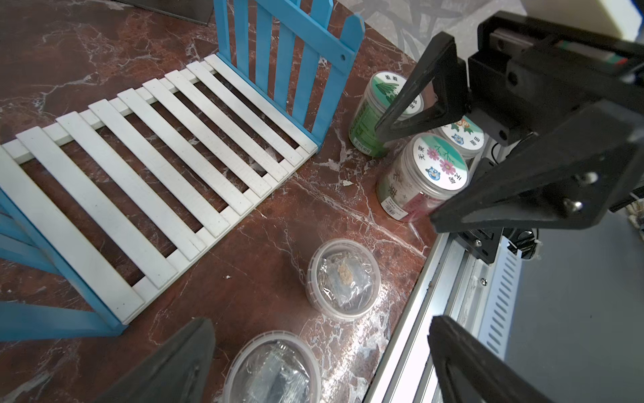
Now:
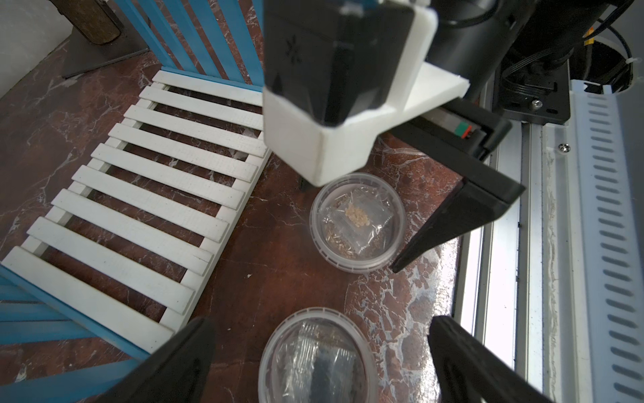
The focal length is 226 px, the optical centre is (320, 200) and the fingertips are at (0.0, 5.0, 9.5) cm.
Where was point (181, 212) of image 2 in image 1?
[188, 191]
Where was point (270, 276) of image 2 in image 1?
[246, 285]
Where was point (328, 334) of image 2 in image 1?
[290, 357]
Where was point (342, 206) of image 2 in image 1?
[336, 262]
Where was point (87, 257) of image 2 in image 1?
[75, 189]
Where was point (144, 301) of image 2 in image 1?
[117, 258]
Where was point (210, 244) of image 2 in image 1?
[206, 235]
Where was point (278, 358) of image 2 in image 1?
[248, 363]
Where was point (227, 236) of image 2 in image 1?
[224, 234]
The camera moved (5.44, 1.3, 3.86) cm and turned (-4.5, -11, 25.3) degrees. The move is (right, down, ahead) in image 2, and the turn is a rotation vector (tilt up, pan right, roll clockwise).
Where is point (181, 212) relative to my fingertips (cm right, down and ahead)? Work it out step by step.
Match in image 1: (188, 191)
Lens distortion: small
Corrected for the turn = (188, 191) rotated by (4.5, 11, -25.3) degrees = (244, 219)
Shift in x = 244 - 181 = 63 px
Pixels from centre = 244 - 320 = -76 px
Depth = (focal length · move right - pixels from centre · move ahead) / shift = (226 · 5.44 - (-76) · 3.86) / 63 = (1229.44 - (-293.36)) / 63 = 1522.8 / 63 = 24.2 cm
Right of the camera = (x - centre x) · depth / focal length = (181 - 320) · 24.2 / 226 = -14.9 cm
Down from the camera = (y - centre y) · depth / focal length = (212 - 200) · 24.2 / 226 = 1.3 cm
From the fingertips = (right, down, depth) - fingertips = (-14.9, 1.3, 24.2) - (0.0, 5.0, 9.5) = (-14.9, -3.7, 14.7) cm
Between the fingers? no
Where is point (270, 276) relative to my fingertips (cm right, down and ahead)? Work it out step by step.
Match in image 1: (246, 285)
Lens distortion: small
Corrected for the turn = (246, 285) rotated by (4.5, 11, -25.3) degrees = (328, 277)
Shift in x = 328 - 270 = 58 px
Pixels from centre = 328 - 320 = 8 px
Depth = (focal length · move right - pixels from centre · move ahead) / shift = (226 · 5.44 - 8 · 3.86) / 58 = (1229.44 - 30.88) / 58 = 1198.56 / 58 = 20.7 cm
Right of the camera ≈ -4.6 cm
Down from the camera ≈ 6.5 cm
From the fingertips = (right, down, depth) - fingertips = (-4.6, 6.5, 20.7) - (0.0, 5.0, 9.5) = (-4.6, 1.5, 11.2) cm
Between the fingers? no
